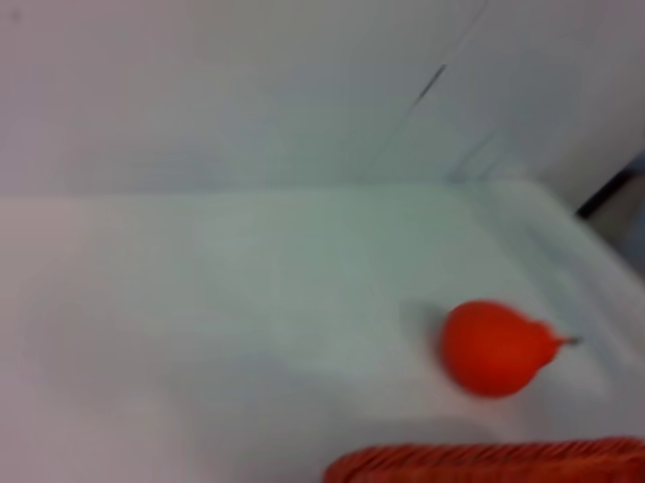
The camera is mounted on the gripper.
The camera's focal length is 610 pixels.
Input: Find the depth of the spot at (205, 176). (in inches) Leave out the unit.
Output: 20.1
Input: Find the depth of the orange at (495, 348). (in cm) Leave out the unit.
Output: 48.8
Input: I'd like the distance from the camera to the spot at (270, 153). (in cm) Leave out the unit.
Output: 53.7
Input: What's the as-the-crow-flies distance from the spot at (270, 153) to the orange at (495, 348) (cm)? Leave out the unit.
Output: 24.8
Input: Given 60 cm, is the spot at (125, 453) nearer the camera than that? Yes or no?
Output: yes
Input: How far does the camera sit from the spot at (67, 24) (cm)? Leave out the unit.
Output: 34.6
